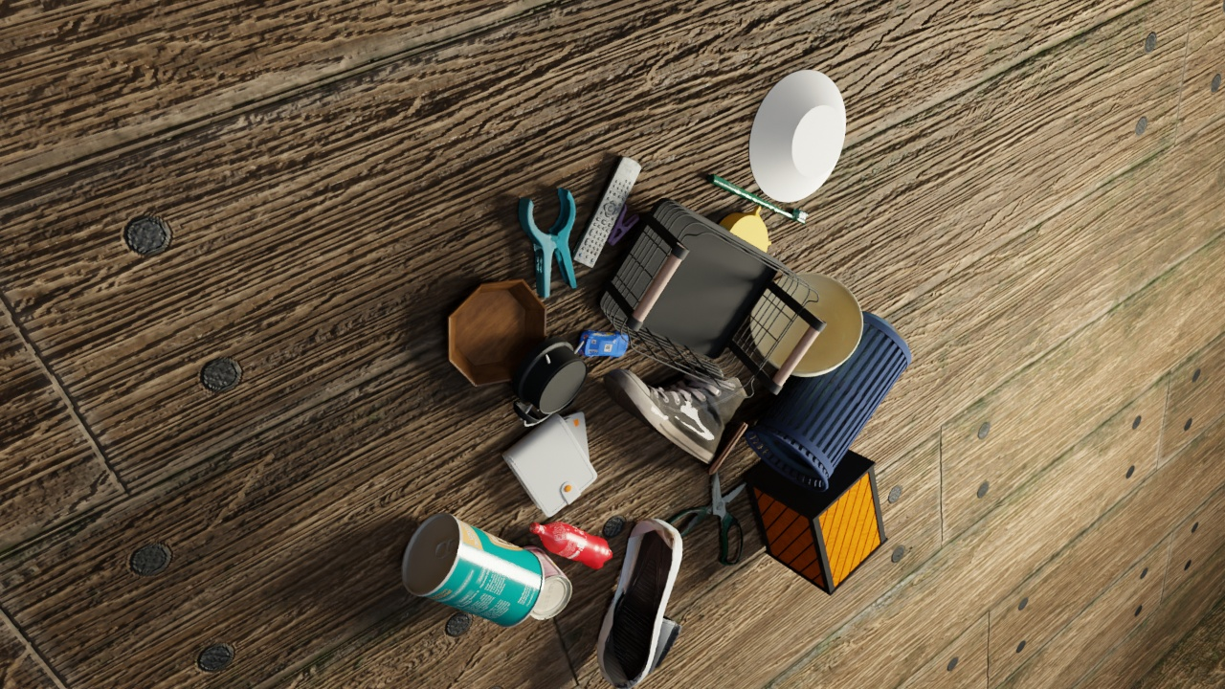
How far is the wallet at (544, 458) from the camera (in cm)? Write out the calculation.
Edge pixels: (509, 468), (584, 415)
Real size ≈ 11.7 cm
Apparent size = √((584 − 509)² + (468 − 415)²) = 92 px
Focal length ≈ 880 px
Depth = focal length × real size ÷ apparent size = 880 × 11.7 ÷ 92 = 111.9 cm
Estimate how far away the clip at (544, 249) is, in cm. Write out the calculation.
Edge pixels: (524, 197), (548, 296)
Real size ≈ 11.7 cm
Apparent size = √((548 − 524)² + (296 − 197)²) = 102 px
Depth = focal length × real size ÷ apparent size = 880 × 11.7 ÷ 102 = 100.9 cm
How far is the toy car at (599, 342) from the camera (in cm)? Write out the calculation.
Edge pixels: (578, 342), (628, 345)
Real size ≈ 6.1 cm
Apparent size = √((628 − 578)² + (345 − 342)²) = 50 px
Depth = focal length × real size ÷ apparent size = 880 × 6.1 ÷ 50 = 107.4 cm
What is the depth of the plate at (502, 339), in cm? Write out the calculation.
Edge pixels: (495, 281), (495, 384)
Real size ≈ 11.8 cm
Apparent size = 384 − 281 = 103 px
Depth = focal length × real size ÷ apparent size = 880 × 11.8 ÷ 103 = 100.8 cm
